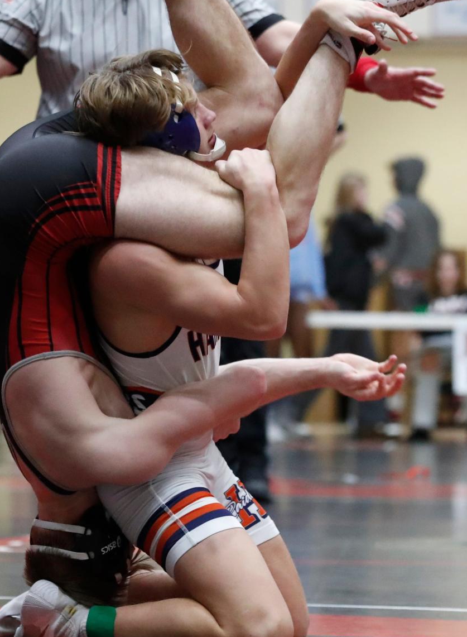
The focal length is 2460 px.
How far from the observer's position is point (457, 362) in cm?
1405

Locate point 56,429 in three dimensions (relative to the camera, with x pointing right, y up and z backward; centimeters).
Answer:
(-29, -18, -399)

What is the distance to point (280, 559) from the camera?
4.47 meters

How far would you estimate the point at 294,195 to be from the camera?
418 cm

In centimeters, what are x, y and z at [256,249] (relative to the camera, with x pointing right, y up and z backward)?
(4, 11, -397)

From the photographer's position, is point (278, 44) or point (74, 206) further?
point (278, 44)

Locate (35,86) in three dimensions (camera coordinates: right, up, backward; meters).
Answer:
(-1.46, 1.71, -18.13)

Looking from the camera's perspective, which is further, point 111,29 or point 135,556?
point 111,29

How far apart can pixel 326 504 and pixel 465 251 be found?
32.3 ft

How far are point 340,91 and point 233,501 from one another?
78 centimetres

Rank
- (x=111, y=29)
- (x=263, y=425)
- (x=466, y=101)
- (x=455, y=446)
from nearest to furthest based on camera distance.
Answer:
(x=111, y=29) → (x=263, y=425) → (x=455, y=446) → (x=466, y=101)

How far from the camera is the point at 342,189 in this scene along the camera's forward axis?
15275mm

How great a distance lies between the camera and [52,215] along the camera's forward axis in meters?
3.97

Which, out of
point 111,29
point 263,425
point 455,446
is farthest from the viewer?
point 455,446

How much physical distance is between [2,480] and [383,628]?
5401mm

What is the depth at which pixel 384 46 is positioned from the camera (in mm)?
4361

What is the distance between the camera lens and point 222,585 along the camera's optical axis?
12.8 feet

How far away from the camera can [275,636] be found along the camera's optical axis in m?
3.92

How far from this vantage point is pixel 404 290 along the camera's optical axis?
53.6 feet

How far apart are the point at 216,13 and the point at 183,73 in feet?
0.89

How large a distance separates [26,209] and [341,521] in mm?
3831

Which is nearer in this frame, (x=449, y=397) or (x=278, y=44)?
(x=278, y=44)

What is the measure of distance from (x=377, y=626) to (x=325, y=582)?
0.97 meters
